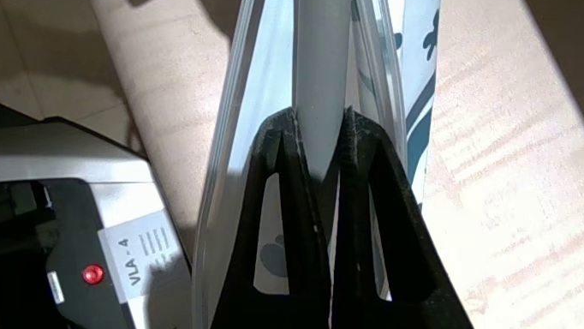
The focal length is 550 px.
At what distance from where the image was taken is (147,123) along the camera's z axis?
274 mm

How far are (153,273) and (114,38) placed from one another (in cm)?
51.4

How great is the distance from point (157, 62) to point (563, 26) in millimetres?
216

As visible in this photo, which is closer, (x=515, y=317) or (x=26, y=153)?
(x=515, y=317)

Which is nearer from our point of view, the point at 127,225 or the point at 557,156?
the point at 557,156

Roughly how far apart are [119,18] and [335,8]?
0.203 meters

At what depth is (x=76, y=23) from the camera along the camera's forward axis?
1026 millimetres

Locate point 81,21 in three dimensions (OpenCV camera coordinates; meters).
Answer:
(-0.401, -0.272, 1.032)

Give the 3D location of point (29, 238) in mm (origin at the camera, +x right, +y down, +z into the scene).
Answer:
(-368, 103, 767)

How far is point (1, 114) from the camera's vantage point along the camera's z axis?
77.1 centimetres

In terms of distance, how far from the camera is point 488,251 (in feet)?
0.898

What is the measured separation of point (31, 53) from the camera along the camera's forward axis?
1007 mm

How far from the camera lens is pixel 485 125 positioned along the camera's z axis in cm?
28.4

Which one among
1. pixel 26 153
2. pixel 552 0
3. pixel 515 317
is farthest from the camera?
pixel 26 153

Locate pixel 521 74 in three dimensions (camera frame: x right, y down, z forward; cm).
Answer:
(11.9, -4.7, 29.1)

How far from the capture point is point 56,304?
72.6 cm

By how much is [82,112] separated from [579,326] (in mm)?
916

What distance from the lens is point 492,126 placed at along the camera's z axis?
28.4cm

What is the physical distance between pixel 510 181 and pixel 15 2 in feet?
3.350

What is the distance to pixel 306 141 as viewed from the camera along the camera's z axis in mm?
112

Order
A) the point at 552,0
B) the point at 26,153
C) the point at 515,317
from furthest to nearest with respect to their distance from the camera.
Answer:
1. the point at 26,153
2. the point at 552,0
3. the point at 515,317

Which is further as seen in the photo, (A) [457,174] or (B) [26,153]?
(B) [26,153]

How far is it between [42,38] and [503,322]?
0.988 metres
